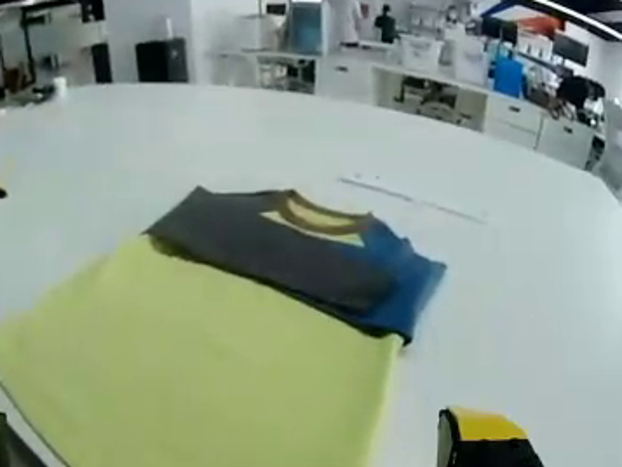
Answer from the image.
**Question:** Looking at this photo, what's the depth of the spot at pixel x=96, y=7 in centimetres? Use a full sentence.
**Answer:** The spot at pixel x=96, y=7 lies at roughly 261.6 cm from the camera.

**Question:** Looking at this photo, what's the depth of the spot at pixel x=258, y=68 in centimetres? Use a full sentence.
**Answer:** The spot at pixel x=258, y=68 lies at roughly 346.3 cm from the camera.

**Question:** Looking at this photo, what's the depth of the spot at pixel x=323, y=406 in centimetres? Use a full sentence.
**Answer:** The spot at pixel x=323, y=406 lies at roughly 27.0 cm from the camera.

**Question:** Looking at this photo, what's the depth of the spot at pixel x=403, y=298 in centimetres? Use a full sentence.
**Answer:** The spot at pixel x=403, y=298 lies at roughly 37.4 cm from the camera.

